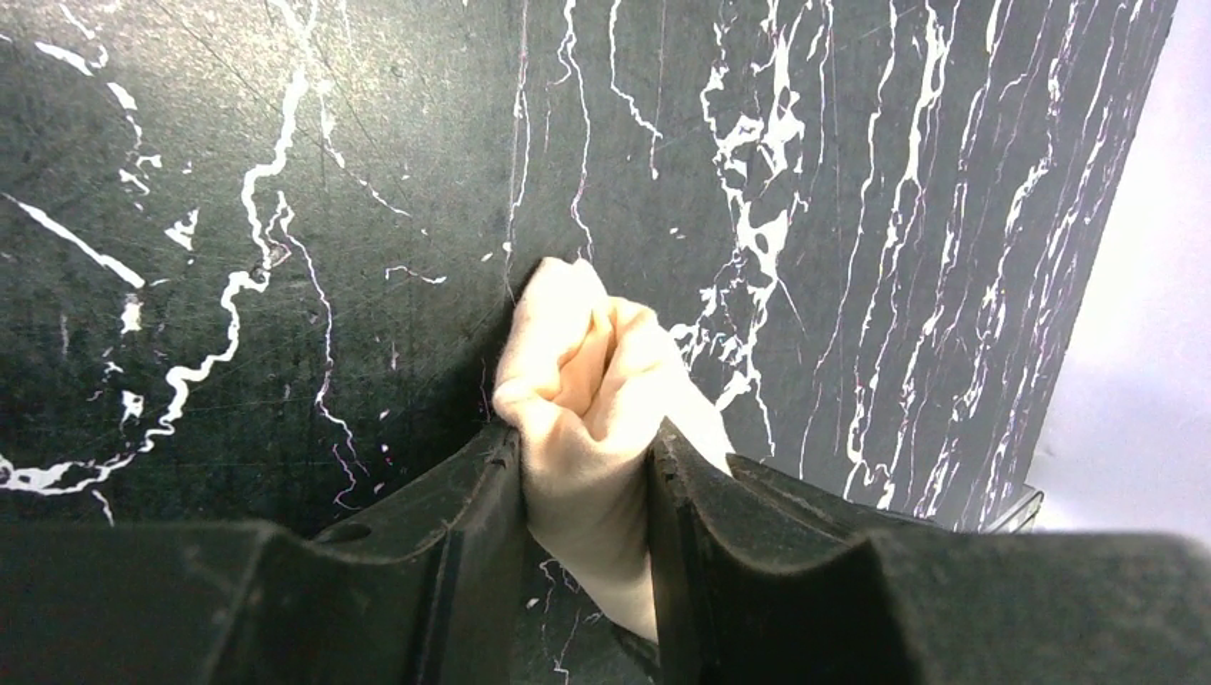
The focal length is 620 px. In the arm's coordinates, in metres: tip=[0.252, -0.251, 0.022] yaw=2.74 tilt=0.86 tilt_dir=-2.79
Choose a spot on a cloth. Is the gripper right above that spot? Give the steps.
Cloth: at (594, 381)
Where the gripper would land: (551, 404)
Offset right in the picture ≈ 0.002 m
Offset up in the picture ≈ 0.012 m
Picture right, in the arm's axes = (cos(yaw), sin(yaw)) = (cos(2.74), sin(2.74)) = (-0.920, 0.391)
Picture up, in the arm's axes = (-sin(yaw), cos(yaw)) = (-0.391, -0.920)
Move = offset right × picture right + offset up × picture up = 0.002 × (-0.920, 0.391) + 0.012 × (-0.391, -0.920) = (-0.007, -0.010) m
Target = tip + move = (0.252, -0.251) + (-0.007, -0.010) = (0.245, -0.261) m
Length of the move = √((-0.007)² + (-0.010)²) = 0.012 m
Lined up (within 0.02 m)? 0.012 < 0.02, so yes
